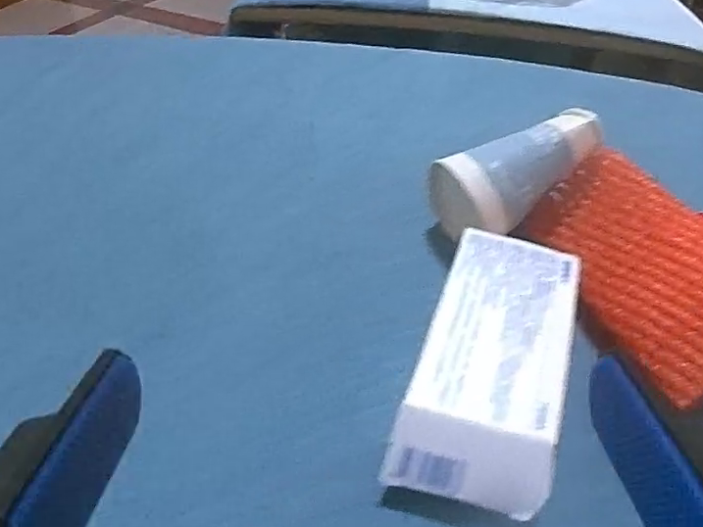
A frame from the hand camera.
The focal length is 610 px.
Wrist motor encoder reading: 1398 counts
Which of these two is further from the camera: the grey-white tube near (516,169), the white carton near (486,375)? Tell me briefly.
Farther: the grey-white tube
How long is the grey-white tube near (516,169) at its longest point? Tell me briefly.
0.093 meters or so.
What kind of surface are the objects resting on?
They are resting on a plain, flat blue surface.
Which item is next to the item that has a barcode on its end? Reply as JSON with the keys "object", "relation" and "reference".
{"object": "grey-white tube", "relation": "next to", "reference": "white box with a barcode"}
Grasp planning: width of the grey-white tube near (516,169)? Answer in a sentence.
It measures about 0.037 meters.
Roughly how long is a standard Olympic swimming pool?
50 metres
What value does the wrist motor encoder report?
1398 counts
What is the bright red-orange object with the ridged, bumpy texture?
It looks like a piece of textured, woven or knitted-looking material.
